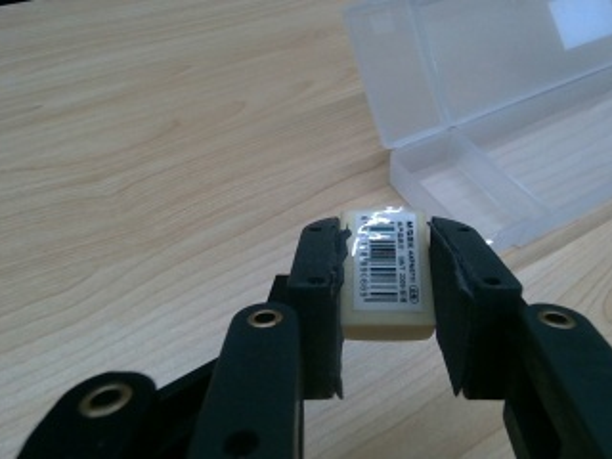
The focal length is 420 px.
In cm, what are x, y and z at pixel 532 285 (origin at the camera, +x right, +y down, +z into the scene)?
(10.1, 2.5, 17.5)

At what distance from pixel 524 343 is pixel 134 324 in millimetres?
157

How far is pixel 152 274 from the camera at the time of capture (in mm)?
195

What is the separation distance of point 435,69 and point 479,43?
0.116ft

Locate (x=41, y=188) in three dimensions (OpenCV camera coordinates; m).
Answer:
(-0.141, -0.022, 0.236)

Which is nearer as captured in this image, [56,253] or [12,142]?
[56,253]

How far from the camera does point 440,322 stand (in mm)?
87

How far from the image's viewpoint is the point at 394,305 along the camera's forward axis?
92 mm

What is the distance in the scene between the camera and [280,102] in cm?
27.4

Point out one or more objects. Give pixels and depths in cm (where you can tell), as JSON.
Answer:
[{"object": "clear box", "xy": [553, 125]}, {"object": "small white eraser", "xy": [389, 287], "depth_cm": 9.5}]

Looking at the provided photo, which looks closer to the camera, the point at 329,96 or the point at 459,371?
the point at 459,371

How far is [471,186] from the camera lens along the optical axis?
0.704 feet

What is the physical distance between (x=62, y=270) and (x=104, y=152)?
0.083 metres

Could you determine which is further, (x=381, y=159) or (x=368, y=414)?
(x=381, y=159)

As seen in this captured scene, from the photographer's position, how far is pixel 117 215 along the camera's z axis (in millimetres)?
220

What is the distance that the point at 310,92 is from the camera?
280 mm

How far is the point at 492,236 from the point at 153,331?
6.22 inches

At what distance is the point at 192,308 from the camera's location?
182mm
